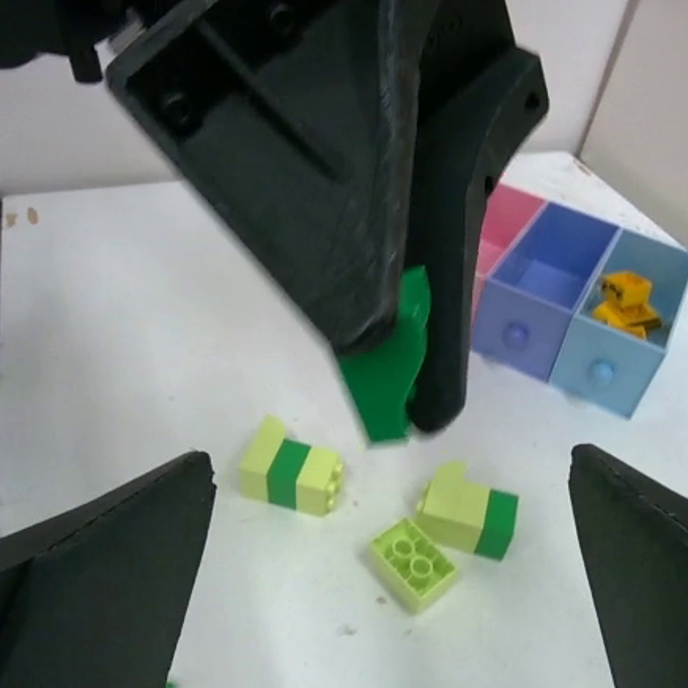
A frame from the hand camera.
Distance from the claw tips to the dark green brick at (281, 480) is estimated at 25.6 centimetres.
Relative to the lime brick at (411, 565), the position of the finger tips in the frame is higher.
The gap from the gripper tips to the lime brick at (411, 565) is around 23.6 centimetres.
